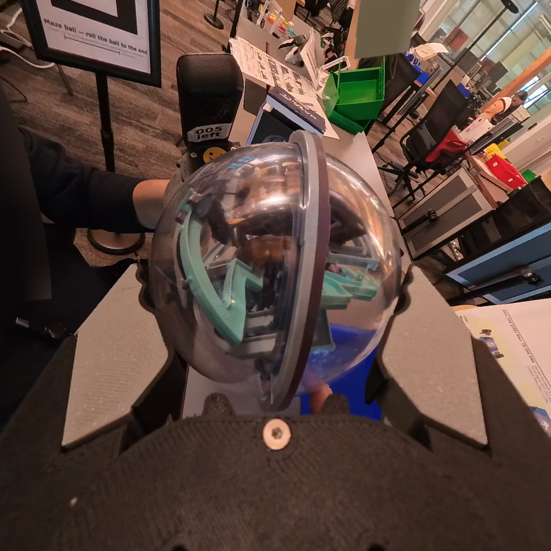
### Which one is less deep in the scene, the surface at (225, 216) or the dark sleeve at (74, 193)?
surface at (225, 216)

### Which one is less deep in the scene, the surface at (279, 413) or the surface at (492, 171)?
surface at (279, 413)

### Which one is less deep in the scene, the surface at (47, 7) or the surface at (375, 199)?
surface at (375, 199)

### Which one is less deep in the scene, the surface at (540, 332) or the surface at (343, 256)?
surface at (343, 256)

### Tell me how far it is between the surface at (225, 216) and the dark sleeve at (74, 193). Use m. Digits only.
0.418

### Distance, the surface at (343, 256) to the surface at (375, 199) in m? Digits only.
0.043

